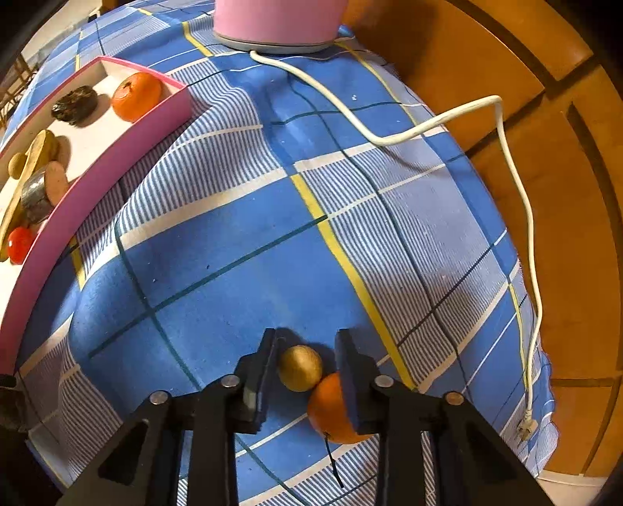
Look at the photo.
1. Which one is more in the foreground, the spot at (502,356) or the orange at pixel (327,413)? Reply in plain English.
In this photo, of the spot at (502,356) and the orange at pixel (327,413), the one closer to the camera is the orange at pixel (327,413).
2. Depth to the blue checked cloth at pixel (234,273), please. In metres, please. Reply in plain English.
From where the picture was taken, the blue checked cloth at pixel (234,273) is about 0.124m away.
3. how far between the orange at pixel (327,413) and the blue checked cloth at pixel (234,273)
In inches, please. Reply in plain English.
A straight line from the orange at pixel (327,413) to the blue checked cloth at pixel (234,273) would be 3.4in long.
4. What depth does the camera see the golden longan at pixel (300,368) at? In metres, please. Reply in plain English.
In this image, the depth of the golden longan at pixel (300,368) is roughly 0.115m.
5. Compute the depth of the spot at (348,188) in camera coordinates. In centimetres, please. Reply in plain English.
The range from the camera to the spot at (348,188) is 14.9cm.
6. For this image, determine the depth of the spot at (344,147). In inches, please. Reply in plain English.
Measured from the camera, the spot at (344,147) is 6.1in away.
